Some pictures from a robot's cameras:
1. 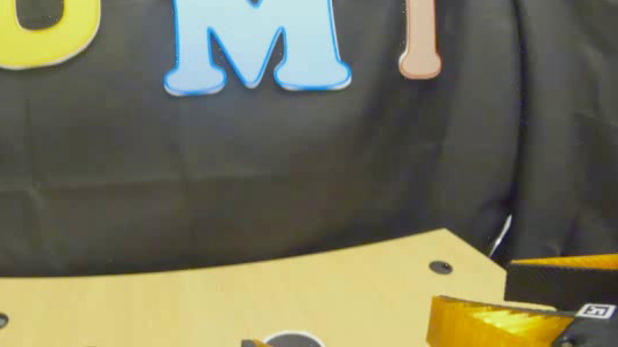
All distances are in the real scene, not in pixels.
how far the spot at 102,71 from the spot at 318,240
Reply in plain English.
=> Around 60.0 centimetres, point to point.
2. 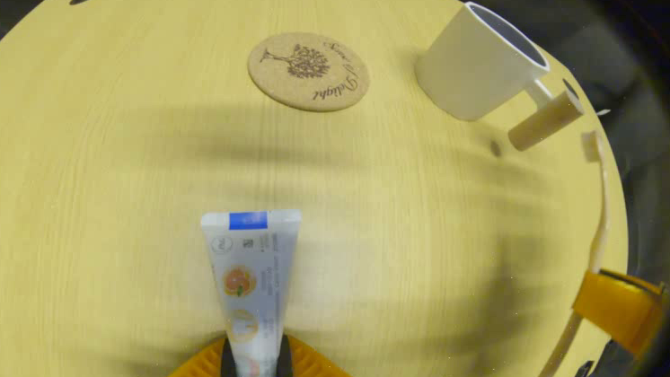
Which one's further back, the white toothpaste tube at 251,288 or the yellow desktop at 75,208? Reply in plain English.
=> The more distant is the yellow desktop.
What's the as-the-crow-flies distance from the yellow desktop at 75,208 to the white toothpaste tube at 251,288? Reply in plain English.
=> It's about 13.5 centimetres.
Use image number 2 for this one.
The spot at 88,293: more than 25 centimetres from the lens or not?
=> Nope
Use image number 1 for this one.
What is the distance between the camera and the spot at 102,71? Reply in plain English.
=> 52.5 centimetres, roughly.
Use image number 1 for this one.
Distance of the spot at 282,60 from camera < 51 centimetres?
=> Nope
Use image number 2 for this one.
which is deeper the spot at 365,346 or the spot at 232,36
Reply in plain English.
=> The spot at 232,36.
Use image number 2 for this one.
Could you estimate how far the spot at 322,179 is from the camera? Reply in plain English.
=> I'd say 17.7 centimetres.
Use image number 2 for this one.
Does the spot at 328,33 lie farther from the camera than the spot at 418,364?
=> Yep
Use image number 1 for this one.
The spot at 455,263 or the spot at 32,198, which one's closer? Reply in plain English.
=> That's the spot at 32,198.
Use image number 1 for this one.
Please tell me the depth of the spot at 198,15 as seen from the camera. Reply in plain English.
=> Estimated at 54.9 centimetres.
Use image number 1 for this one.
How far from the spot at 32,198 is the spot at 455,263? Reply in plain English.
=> Just about 86.0 centimetres.
